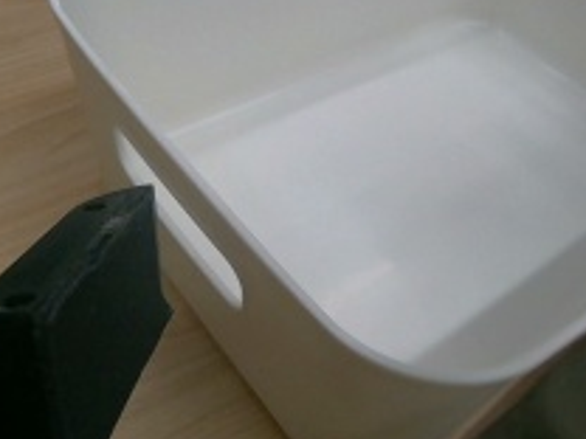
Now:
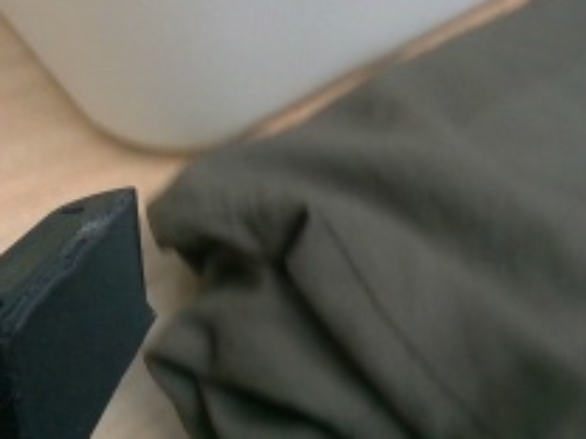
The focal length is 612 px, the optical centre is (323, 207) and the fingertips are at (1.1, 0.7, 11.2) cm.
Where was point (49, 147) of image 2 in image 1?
out of view
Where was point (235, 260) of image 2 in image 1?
out of view
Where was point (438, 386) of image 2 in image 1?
out of view
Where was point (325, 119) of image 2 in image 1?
out of view
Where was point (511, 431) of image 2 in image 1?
out of view
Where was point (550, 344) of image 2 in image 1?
out of view
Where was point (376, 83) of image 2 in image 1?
[542, 407]
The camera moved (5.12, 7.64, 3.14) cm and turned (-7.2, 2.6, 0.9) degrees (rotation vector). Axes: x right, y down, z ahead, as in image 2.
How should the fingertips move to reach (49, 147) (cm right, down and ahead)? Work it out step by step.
Match in image 1: out of view, so can't triangulate
Depth ≈ 17.5 cm
Right of the camera = (x − centre x) × depth ÷ focal length = (49 − 323) × 17.5 ÷ 612 = -7.8 cm
Down from the camera = (y − centre y) × depth ÷ focal length = (147 − 207) × 17.5 ÷ 612 = -1.7 cm
From the fingertips = (right, down, depth) − fingertips = (-7.8, -1.7, 17.5) − (1.1, 0.7, 11.2) = (-8.9, -2.4, 6.3) cm
Between the fingers? no
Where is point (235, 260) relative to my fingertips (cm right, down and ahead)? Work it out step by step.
Match in image 1: out of view, so can't triangulate
Depth ≈ 12.5 cm
Right of the camera = (x − centre x) × depth ÷ focal length = (235 − 323) × 12.5 ÷ 612 = -1.8 cm
Down from the camera = (y − centre y) × depth ÷ focal length = (260 − 207) × 12.5 ÷ 612 = 1.1 cm
From the fingertips = (right, down, depth) − fingertips = (-1.8, 1.1, 12.5) − (1.1, 0.7, 11.2) = (-2.9, 0.4, 1.3) cm
Between the fingers? maybe
